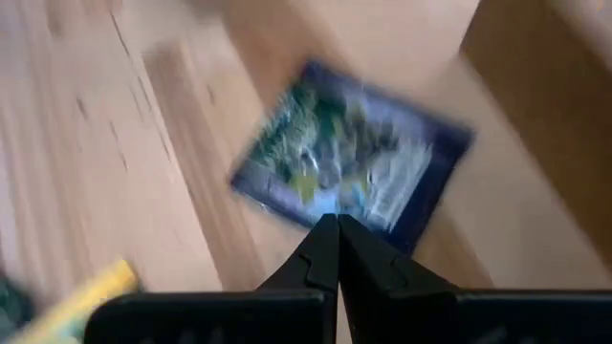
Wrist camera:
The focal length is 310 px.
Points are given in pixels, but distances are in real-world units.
Between pixel (x=463, y=245) and pixel (x=518, y=75), the distance is 6 cm.
The camera is separated from pixel (x=518, y=75) by 10 cm.
Of pixel (x=380, y=87) and pixel (x=463, y=245), the shallower in depth is pixel (x=463, y=245).
